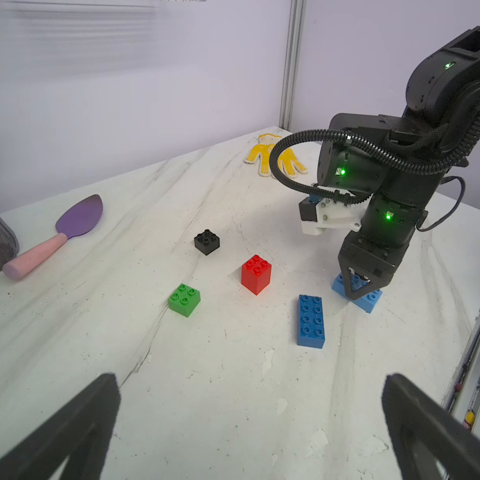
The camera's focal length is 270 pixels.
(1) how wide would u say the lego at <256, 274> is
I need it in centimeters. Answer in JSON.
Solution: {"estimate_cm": 5.3}
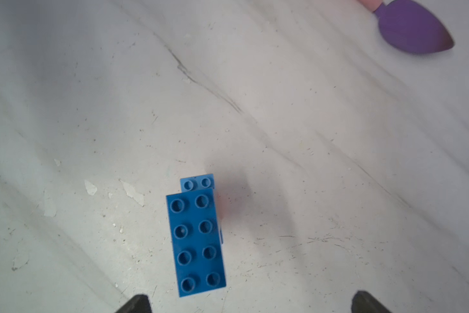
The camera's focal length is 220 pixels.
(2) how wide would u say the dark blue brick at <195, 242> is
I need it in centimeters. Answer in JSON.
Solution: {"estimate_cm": 3.2}
